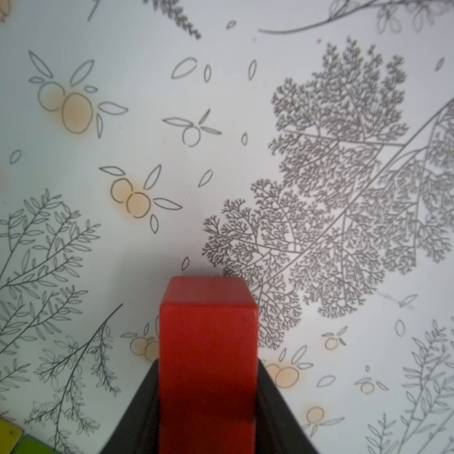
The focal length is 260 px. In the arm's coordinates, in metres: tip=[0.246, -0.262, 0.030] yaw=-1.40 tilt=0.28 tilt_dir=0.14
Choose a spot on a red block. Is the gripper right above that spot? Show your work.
Red block: pixel (210, 316)
Where the gripper would land: (202, 369)
Error right in the picture: about 0.002 m
Error up in the picture: about 0.029 m
Picture right, in the arm's axes = (cos(yaw), sin(yaw)) = (cos(-1.40), sin(-1.40)) = (0.170, -0.985)
Picture up, in the arm's axes = (-sin(yaw), cos(yaw)) = (0.985, 0.170)
Move = error right * picture right + error up * picture up = 0.002 * (0.170, -0.985) + 0.029 * (0.985, 0.170) = (0.029, 0.003) m
Goal = tip + move = (0.246, -0.262) + (0.029, 0.003) = (0.275, -0.259) m
Length of the move = sqrt(0.029^2 + 0.003^2) = 0.029 m
Lined up (within 0.02 m)? 0.029 >= 0.02, so no
